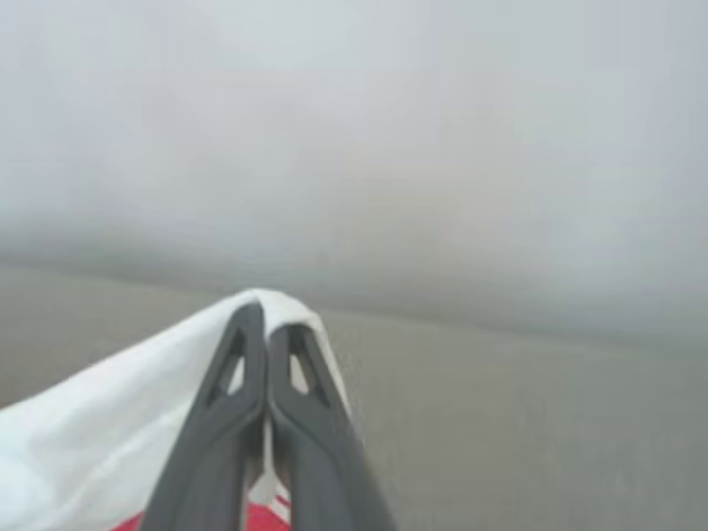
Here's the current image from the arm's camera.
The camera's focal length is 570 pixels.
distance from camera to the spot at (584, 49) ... 34cm.
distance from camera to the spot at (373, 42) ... 36cm.
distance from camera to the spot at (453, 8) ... 34cm.
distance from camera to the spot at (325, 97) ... 39cm.
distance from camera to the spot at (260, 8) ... 36cm.
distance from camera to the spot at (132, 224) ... 52cm.
